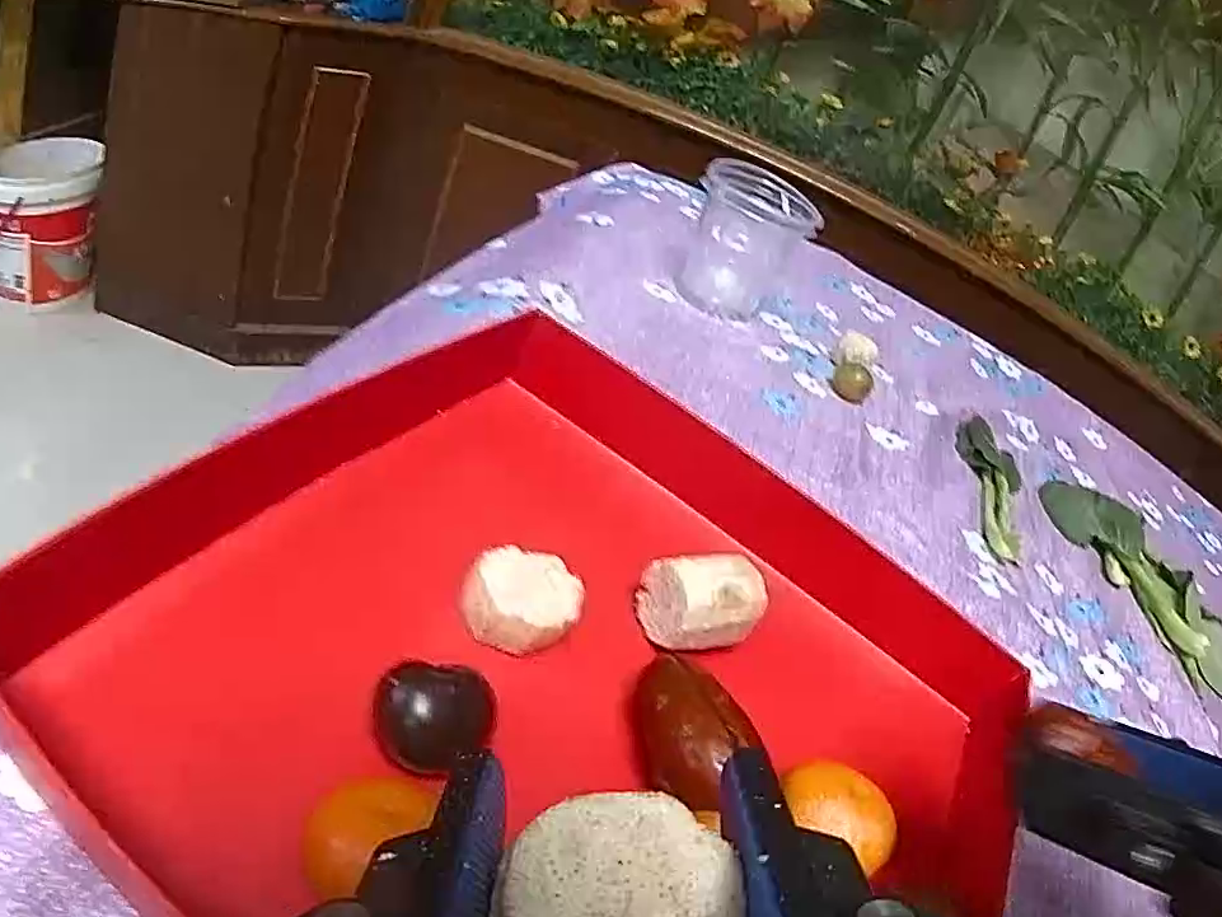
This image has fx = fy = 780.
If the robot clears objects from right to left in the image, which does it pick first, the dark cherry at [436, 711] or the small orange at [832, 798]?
The small orange.
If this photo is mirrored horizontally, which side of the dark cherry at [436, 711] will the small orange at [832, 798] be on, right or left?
Left.
